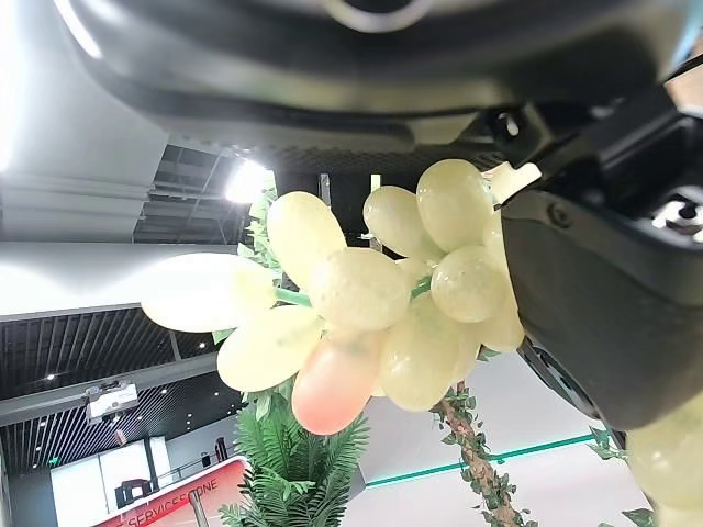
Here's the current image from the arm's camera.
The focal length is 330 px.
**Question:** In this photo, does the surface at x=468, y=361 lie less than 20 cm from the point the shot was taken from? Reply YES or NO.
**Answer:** YES

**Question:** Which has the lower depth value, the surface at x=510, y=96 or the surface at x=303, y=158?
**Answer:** surface at x=510, y=96

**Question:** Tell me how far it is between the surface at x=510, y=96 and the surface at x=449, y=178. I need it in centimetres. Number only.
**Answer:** 3.4

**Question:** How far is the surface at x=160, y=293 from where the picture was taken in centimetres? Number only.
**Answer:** 9.3

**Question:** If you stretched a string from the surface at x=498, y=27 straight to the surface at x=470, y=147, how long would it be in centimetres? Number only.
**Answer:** 2.5

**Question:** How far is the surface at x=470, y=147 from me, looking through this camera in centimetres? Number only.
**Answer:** 6.7

